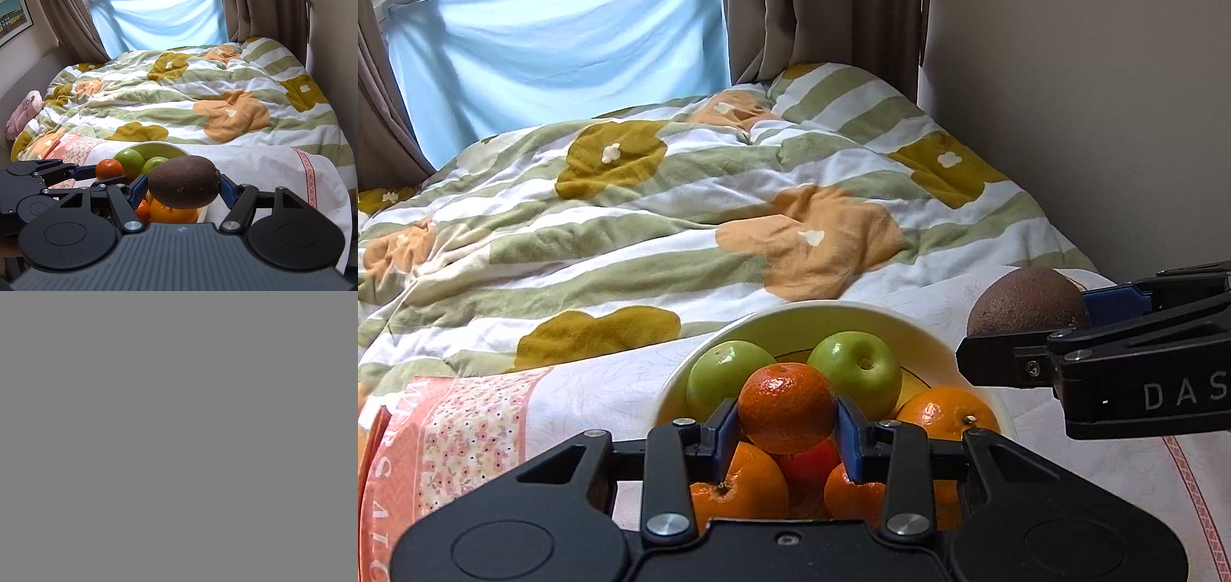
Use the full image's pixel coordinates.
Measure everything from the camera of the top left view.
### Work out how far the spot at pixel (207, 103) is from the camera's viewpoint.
63.3 centimeters.

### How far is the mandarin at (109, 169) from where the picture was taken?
18.9 centimeters.

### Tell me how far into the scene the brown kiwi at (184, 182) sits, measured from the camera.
11.7 centimeters.

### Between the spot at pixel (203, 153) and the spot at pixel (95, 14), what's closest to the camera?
The spot at pixel (203, 153).

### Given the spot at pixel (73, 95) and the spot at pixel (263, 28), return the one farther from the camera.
The spot at pixel (73, 95).

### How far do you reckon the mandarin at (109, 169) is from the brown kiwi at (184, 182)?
11.6 centimeters.

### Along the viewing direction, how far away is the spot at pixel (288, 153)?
25.9 centimeters.

